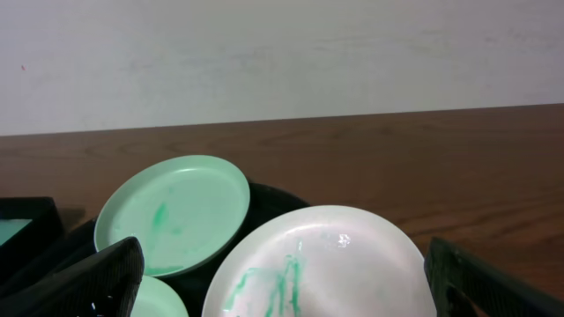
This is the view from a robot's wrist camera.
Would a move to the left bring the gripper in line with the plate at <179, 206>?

yep

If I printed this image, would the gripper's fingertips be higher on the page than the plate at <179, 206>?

nope

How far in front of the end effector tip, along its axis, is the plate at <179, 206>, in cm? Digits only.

22.9

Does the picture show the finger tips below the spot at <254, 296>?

nope

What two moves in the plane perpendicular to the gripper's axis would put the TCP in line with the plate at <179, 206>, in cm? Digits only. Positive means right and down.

[-12.8, 13.5]

